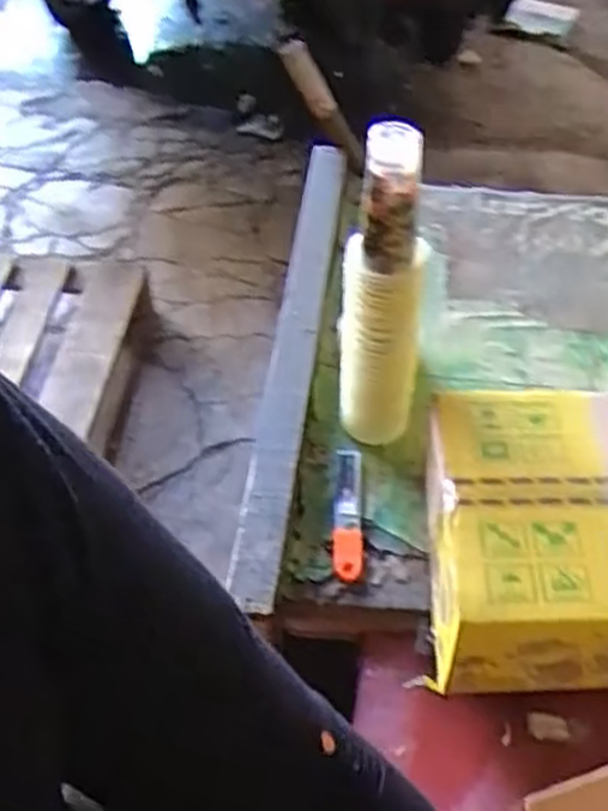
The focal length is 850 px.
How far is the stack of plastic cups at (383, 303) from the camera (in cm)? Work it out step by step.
Opposite edges: (399, 121), (367, 445)
Real size across the line of sight ~ 30.6 cm
Size in the image = sqrt((399 - 367)**2 + (445 - 121)**2) = 326 px
Distance = focal length * real size / size in the image = 850 * 30.6 / 326 = 79.8 cm
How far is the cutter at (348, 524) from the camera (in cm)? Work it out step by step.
Opposite edges: (348, 449), (347, 582)
Real size across the line of sight ~ 13.5 cm
Size in the image = sqrt((348 - 347)**2 + (582 - 449)**2) = 133 px
Distance = focal length * real size / size in the image = 850 * 13.5 / 133 = 86.3 cm
